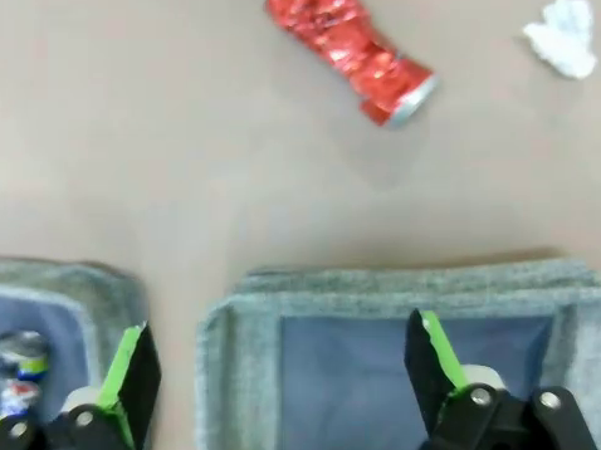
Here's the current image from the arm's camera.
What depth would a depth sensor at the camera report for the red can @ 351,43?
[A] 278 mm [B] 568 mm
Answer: A
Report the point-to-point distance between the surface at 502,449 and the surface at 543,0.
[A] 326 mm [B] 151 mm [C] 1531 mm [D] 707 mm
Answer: A
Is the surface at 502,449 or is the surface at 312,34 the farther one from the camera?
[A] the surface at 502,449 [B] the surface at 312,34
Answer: B
